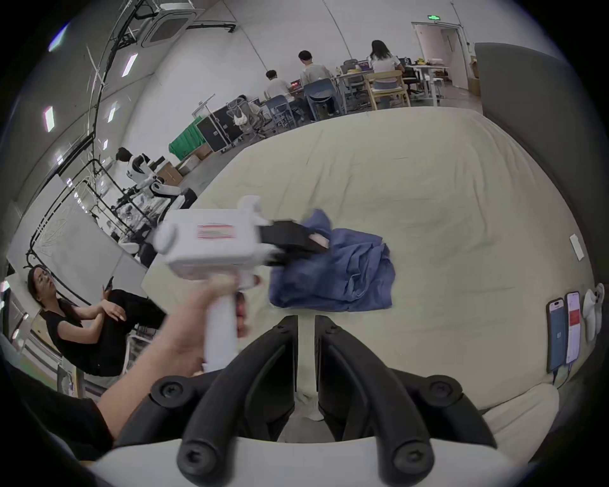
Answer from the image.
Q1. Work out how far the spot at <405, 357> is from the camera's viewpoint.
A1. 22.4 centimetres

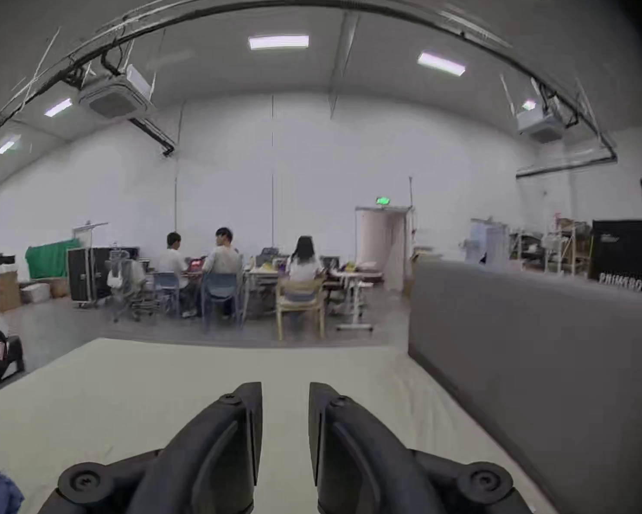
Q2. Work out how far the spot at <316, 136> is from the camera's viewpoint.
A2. 595.6 centimetres

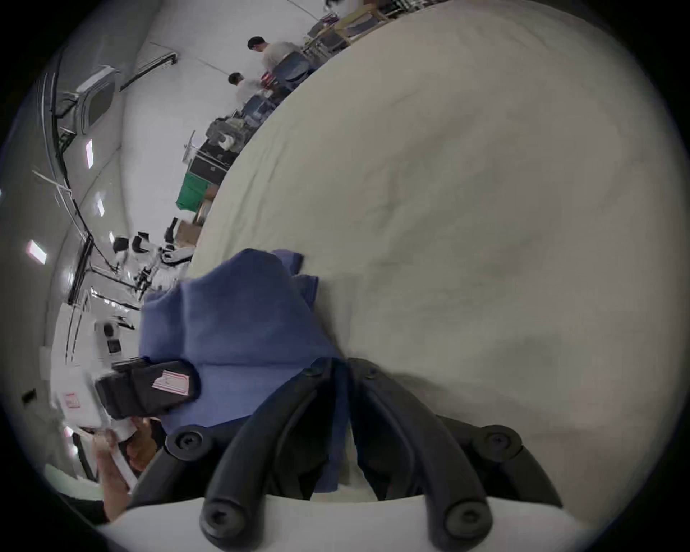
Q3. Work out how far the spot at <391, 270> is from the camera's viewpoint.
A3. 10.5 centimetres

